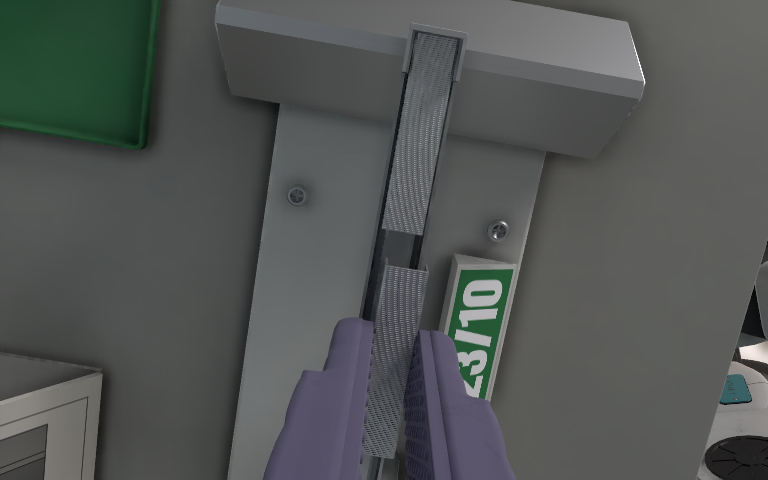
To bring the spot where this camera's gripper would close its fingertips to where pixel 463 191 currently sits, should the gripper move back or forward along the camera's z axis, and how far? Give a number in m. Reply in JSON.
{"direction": "forward", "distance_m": 0.071}

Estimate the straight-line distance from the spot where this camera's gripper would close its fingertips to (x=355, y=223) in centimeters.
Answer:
8.7

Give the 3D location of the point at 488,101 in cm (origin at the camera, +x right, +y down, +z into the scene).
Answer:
(3.8, -5.1, 24.6)

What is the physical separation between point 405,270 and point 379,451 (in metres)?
0.058

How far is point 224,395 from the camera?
0.309m

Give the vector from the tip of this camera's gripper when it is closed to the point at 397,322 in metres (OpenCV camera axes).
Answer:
(0.002, -0.013, -0.007)

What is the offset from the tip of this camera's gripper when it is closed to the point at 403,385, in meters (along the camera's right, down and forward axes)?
(0.004, 0.007, -0.003)

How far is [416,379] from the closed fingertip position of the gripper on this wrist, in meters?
0.024

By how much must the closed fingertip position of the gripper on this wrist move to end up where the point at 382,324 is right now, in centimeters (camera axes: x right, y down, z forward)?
(-0.2, -1.2, -0.7)

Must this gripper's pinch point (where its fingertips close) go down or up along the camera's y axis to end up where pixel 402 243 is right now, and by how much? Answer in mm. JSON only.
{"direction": "up", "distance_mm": 36}

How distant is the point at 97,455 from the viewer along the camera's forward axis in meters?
0.316

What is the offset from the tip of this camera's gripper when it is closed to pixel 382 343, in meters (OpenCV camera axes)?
(-0.002, -0.006, -0.006)

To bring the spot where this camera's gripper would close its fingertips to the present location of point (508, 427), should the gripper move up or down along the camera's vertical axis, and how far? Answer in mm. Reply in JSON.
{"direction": "down", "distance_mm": 49}

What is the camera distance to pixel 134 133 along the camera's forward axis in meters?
0.283

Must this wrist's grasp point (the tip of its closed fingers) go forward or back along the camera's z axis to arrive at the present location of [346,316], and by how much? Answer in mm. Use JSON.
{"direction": "forward", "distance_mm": 82}

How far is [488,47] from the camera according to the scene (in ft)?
0.763

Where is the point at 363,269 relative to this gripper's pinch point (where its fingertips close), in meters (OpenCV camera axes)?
(-0.010, -0.025, 0.078)

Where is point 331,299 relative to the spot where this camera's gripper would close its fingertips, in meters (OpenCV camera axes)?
(-0.024, -0.012, 0.081)
